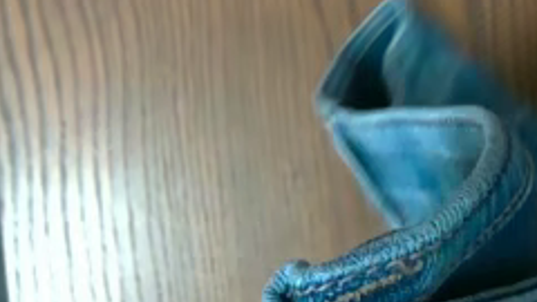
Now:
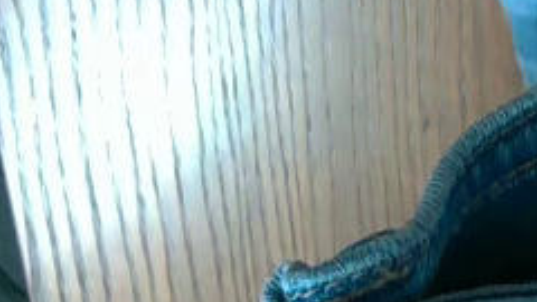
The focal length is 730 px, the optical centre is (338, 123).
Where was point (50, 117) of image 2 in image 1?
[41, 193]
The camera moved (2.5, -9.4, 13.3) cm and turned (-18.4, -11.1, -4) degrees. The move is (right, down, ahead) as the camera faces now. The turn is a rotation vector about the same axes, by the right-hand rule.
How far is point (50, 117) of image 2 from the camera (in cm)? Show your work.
In image 1: (41, 193)
Lens distortion: small
With the camera's turn undone = (41, 193) rotated by (18.4, 11.1, 4) degrees = (195, -58)
Shift in y = -58 - 117 = -175 px
Pixels from centre = -58 - 123 = -181 px
Depth = (focal length * move down - pixels from centre * move ahead) / shift = (730 * (-9.4) - (-181) * 13.3) / (-175) = (-6862 - (-2407.3)) / (-175) = -4454.7 / (-175) = 25.5 cm
